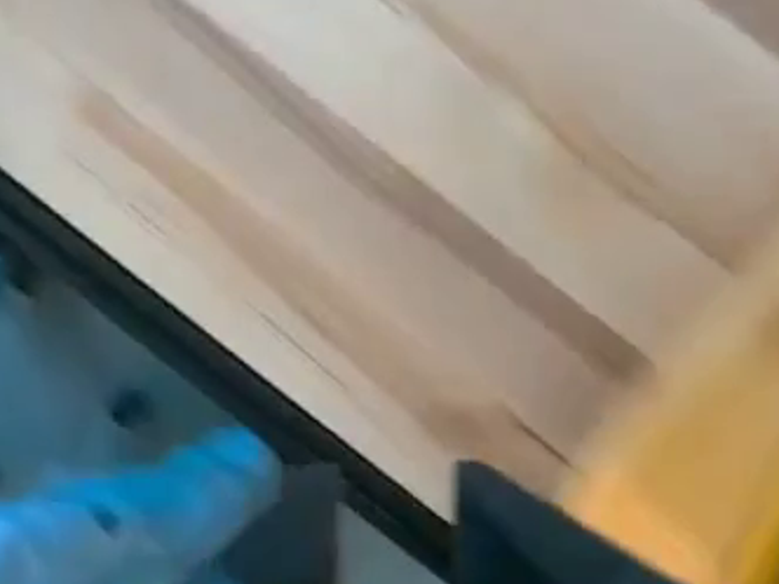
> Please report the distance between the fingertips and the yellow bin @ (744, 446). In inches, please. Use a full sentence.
From the end effector fingertips to the yellow bin @ (744, 446) it is 7.5 in.
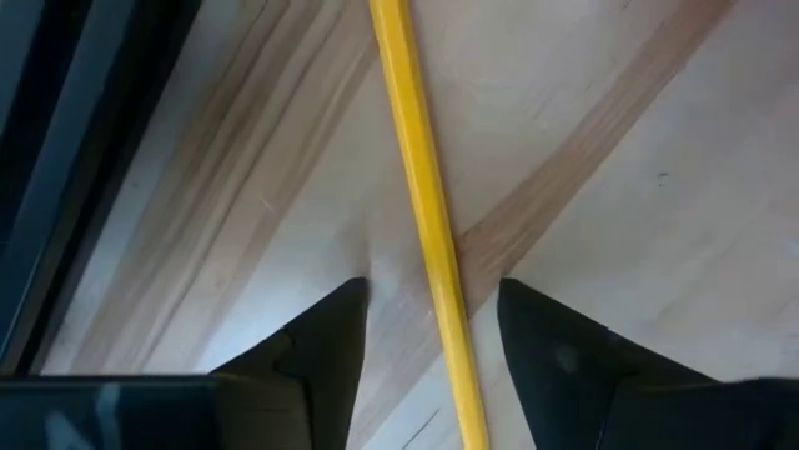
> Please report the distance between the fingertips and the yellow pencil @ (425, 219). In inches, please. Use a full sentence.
From the end effector fingertips to the yellow pencil @ (425, 219) it is 1.0 in.
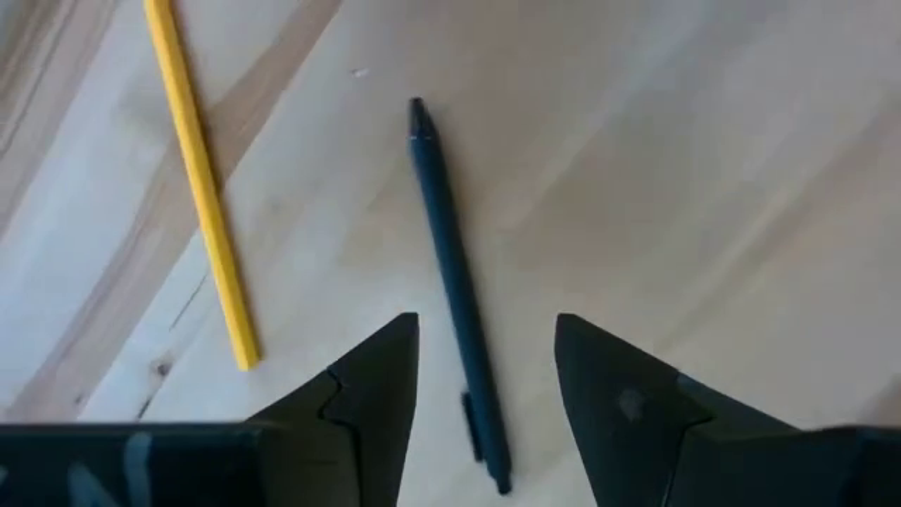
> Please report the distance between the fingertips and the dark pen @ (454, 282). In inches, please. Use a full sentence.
From the end effector fingertips to the dark pen @ (454, 282) it is 1.8 in.
